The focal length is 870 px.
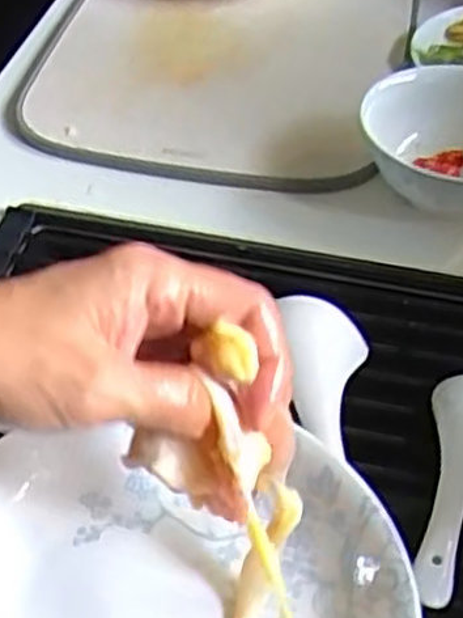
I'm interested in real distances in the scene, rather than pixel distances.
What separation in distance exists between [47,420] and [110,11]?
1.847 ft

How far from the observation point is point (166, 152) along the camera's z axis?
1.959 feet

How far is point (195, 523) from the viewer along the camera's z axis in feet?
1.290

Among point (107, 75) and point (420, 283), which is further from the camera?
point (107, 75)

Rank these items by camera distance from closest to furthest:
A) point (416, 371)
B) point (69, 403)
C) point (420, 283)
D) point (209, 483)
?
1. point (69, 403)
2. point (209, 483)
3. point (416, 371)
4. point (420, 283)

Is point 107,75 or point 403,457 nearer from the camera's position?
point 403,457

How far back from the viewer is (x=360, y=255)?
0.555 m

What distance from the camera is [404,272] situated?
1.778ft

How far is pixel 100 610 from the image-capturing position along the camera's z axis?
364 mm

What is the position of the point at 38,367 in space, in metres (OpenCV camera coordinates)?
(-0.060, 0.018, 0.267)

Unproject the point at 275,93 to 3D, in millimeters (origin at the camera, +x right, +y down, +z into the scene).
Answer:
(31, -155, 639)

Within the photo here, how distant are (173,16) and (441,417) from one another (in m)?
0.453

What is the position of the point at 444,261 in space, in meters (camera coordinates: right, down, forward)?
(0.128, -0.029, 0.548)

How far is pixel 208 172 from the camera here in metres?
0.592

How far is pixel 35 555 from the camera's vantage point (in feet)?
1.232

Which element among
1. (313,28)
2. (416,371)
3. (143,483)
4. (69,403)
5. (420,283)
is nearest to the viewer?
(69,403)

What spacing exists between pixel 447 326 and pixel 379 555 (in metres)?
0.180

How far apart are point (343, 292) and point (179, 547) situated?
0.194 meters

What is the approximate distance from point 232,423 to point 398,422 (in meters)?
0.175

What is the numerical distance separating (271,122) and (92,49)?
172 mm

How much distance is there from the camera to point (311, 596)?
37.5 cm

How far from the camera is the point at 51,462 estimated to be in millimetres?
397

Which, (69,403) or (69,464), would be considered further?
(69,464)
